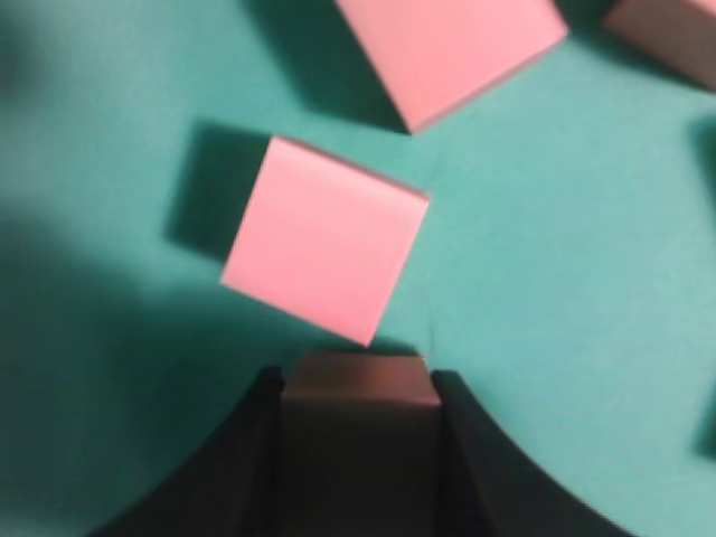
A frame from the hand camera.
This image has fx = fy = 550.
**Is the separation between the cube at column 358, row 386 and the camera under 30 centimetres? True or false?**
True.

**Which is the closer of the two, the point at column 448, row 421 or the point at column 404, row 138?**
The point at column 448, row 421.

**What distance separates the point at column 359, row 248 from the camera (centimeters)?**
9.8 centimetres.

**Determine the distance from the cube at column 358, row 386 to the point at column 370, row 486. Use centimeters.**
1.8 centimetres.

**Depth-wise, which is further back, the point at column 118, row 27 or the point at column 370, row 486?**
The point at column 118, row 27.

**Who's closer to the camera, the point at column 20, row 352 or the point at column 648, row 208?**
The point at column 648, row 208.

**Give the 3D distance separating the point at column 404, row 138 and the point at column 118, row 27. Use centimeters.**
7.3 centimetres.

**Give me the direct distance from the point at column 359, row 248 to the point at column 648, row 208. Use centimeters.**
6.8 centimetres.

